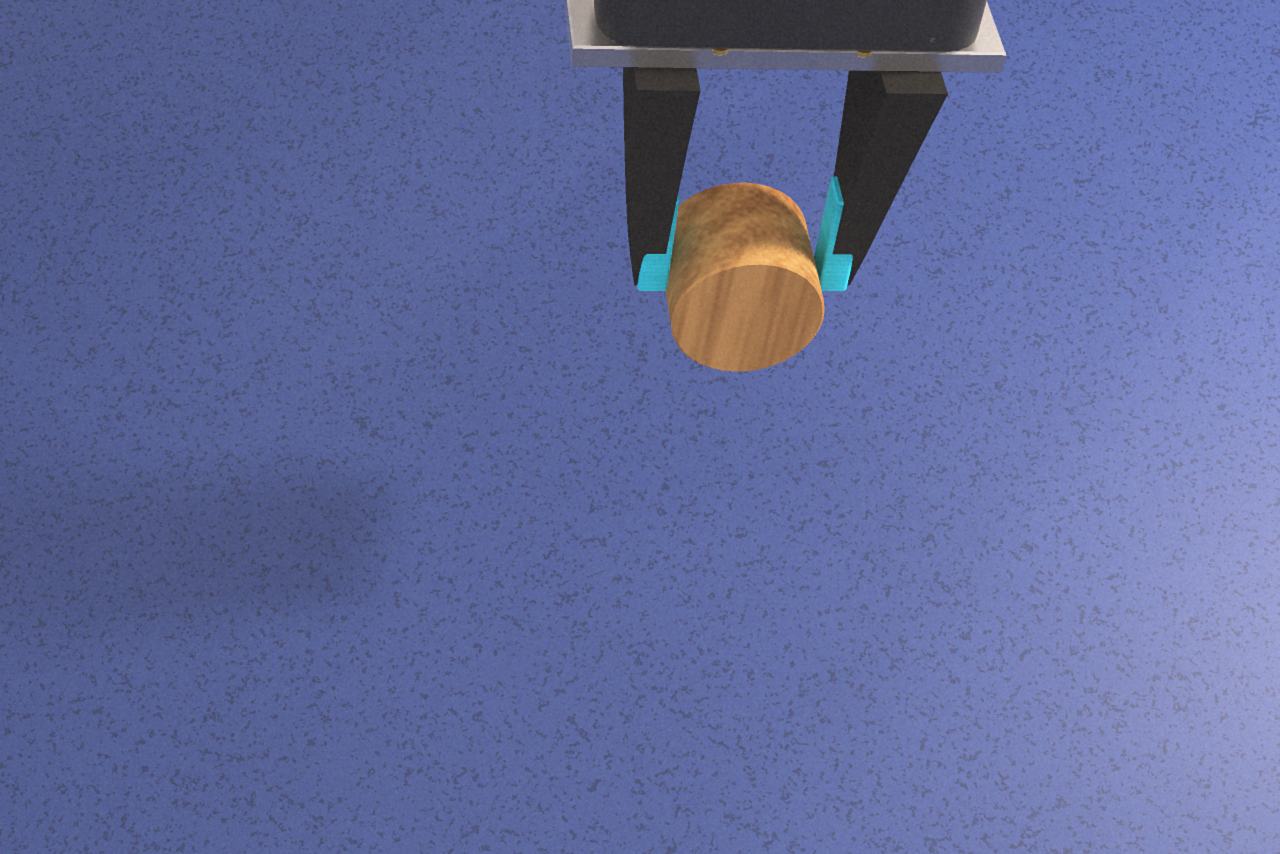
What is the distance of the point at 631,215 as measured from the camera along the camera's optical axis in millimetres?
487

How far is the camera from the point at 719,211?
507 millimetres

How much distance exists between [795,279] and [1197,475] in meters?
0.186

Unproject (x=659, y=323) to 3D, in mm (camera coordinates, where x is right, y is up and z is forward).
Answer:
(6, 34, 637)

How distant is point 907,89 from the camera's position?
0.453 metres

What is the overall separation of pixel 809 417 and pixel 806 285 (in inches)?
4.94

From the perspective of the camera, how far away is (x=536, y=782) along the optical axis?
0.559 meters

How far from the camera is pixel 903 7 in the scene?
1.450ft

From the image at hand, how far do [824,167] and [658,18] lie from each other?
0.786 ft

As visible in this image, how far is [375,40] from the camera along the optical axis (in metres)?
0.693

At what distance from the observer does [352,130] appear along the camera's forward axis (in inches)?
26.51

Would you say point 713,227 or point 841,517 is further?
point 841,517

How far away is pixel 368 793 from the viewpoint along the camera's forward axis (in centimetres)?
55.7

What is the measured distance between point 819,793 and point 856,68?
21.6 centimetres

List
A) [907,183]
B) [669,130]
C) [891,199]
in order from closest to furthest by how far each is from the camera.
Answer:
[669,130] → [891,199] → [907,183]

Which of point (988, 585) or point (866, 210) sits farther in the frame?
point (988, 585)

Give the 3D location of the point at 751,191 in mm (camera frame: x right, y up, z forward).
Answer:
(29, 62, 511)
